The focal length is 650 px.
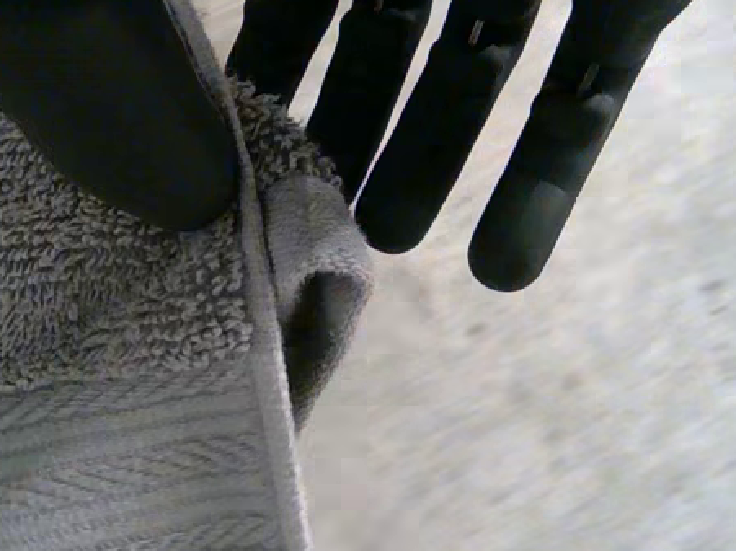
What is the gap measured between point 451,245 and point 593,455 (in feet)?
0.778

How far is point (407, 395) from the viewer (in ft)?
1.910

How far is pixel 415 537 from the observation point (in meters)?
0.563

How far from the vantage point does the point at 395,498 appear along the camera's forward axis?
0.565m

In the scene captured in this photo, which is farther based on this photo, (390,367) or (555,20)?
(555,20)

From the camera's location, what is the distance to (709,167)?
713 millimetres

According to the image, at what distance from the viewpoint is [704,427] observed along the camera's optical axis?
66.0cm

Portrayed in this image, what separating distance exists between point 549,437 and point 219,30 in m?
0.489

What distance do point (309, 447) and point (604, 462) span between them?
28.2cm

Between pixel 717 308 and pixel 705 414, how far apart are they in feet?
0.357

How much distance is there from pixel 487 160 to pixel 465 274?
0.117 m

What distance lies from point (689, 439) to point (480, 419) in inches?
8.62

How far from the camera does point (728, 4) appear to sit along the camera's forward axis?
29.79 inches

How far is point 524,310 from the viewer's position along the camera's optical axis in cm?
62.7

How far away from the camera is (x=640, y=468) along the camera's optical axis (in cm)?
63.3

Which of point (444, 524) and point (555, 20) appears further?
point (555, 20)

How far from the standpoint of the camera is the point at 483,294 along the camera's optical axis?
61.9cm

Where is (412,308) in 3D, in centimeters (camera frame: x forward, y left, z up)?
(59.6, -3.9, -3.1)

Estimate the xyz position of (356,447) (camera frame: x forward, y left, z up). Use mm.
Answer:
(562, 11, -150)

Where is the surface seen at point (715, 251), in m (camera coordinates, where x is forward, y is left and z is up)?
(0.698, -0.359, 0.025)
